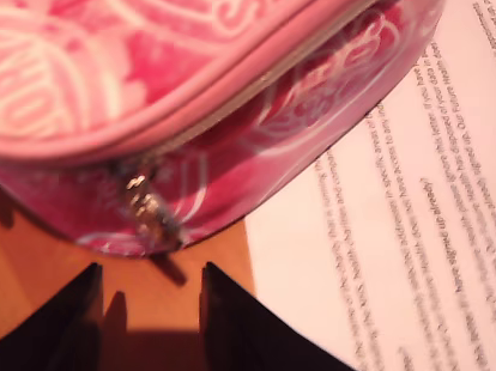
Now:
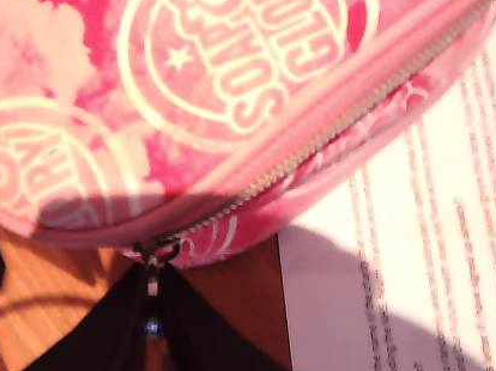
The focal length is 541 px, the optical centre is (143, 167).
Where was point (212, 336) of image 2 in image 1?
on the gripper
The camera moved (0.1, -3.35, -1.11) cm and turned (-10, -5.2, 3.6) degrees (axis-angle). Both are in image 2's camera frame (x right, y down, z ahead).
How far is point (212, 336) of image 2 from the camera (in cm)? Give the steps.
Match in image 1: it moves with the camera, so can't triangulate
Depth by eye ≈ 9.4 cm
